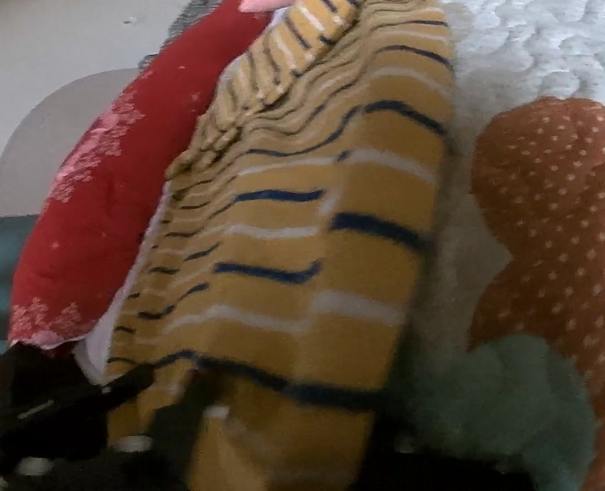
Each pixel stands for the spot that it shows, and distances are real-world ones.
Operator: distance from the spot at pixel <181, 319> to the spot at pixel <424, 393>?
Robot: 149 millimetres
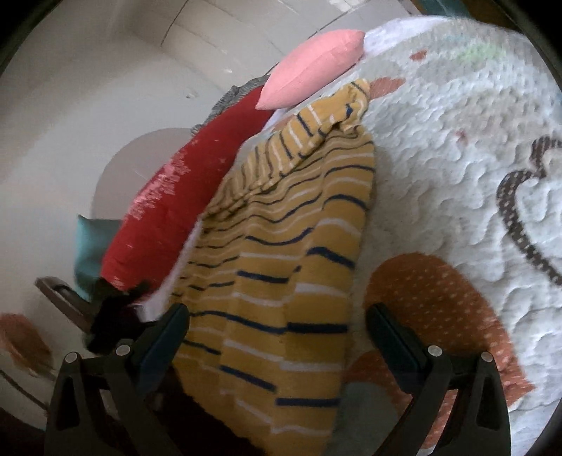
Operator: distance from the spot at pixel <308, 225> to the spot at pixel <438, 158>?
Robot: 120 millimetres
